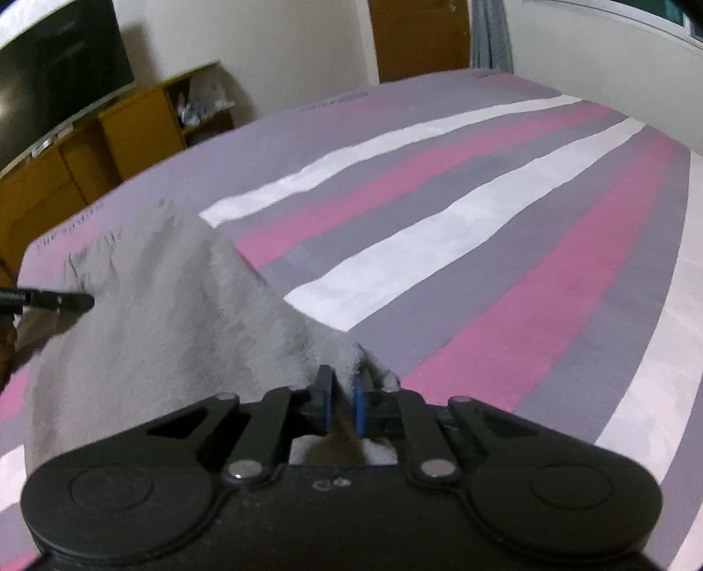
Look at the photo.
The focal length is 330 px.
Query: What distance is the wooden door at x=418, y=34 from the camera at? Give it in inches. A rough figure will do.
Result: The depth is 60in.
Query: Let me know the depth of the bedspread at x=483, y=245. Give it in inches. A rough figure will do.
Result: 8in.
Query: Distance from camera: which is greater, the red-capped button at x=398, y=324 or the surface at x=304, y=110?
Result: I don't see any red-capped button in this image.
